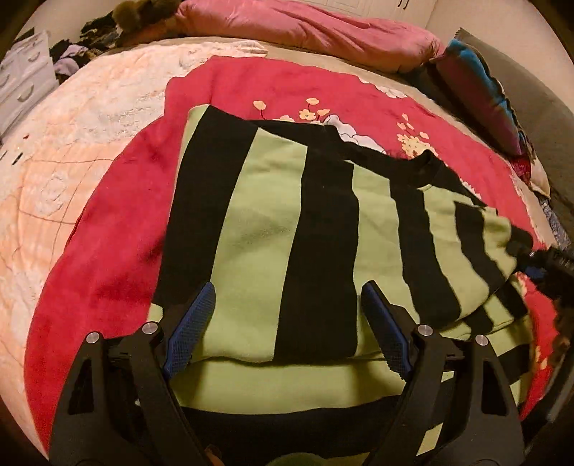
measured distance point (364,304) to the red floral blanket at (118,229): 16.1 cm
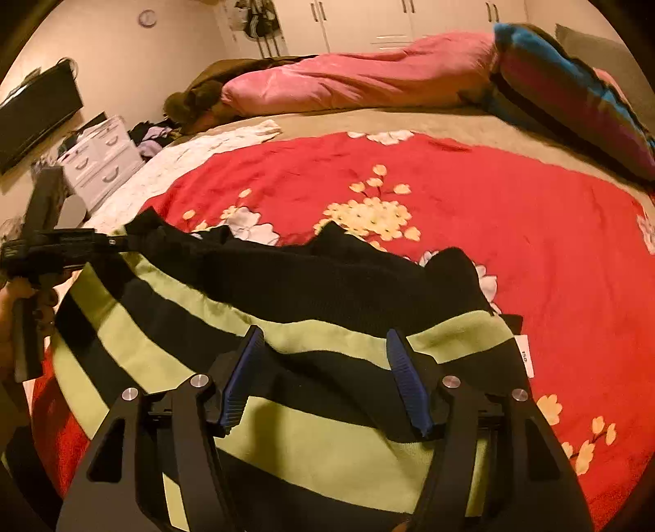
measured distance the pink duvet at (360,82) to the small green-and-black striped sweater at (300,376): 64.2 cm
